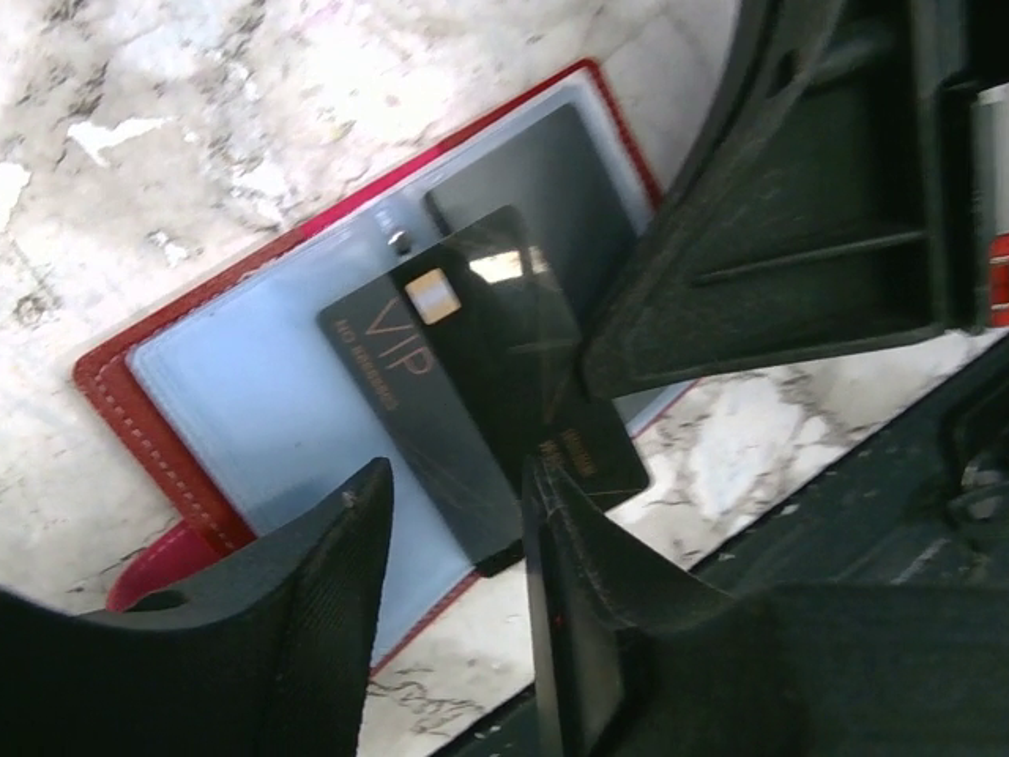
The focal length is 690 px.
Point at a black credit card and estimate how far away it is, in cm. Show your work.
Location: (453, 335)
Edge pixels: (397, 447), (580, 344)
Size in pixels = √((580 − 397)² + (447 − 344)²) = 210 px
Physical size ≈ 5.3 cm
Distance from the camera = focal length × physical size ÷ size in pixels = 690 × 5.3 ÷ 210 = 17.4 cm
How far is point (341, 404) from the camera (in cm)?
16.8
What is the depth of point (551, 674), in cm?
10.5
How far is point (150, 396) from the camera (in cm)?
15.0
